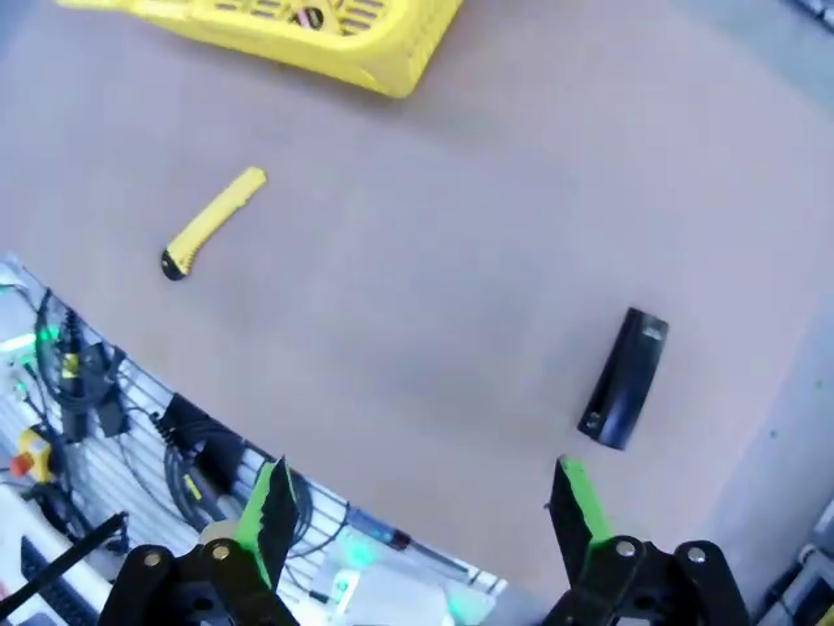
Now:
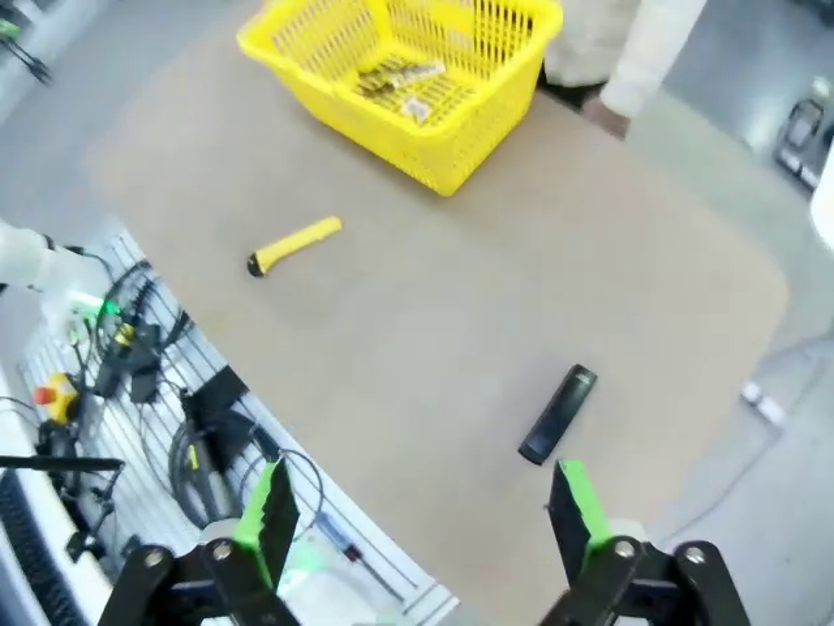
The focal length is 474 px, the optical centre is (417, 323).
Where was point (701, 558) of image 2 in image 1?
on the gripper
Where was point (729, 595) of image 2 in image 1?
on the gripper
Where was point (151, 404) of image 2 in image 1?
[128, 433]
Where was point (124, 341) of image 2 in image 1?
[72, 375]
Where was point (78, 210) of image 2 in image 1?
out of view
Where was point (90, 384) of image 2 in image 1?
[58, 429]
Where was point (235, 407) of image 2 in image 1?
hidden
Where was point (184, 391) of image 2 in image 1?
[154, 415]
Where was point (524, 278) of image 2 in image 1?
[542, 196]
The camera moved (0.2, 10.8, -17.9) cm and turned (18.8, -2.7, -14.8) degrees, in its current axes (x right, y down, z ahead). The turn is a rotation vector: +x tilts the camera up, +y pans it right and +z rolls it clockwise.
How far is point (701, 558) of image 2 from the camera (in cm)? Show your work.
Same point in image 1: it moves with the camera, so can't triangulate
Depth ≈ 8.7 cm
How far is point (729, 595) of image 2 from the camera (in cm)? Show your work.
Same point in image 1: it moves with the camera, so can't triangulate
Depth ≈ 7.5 cm
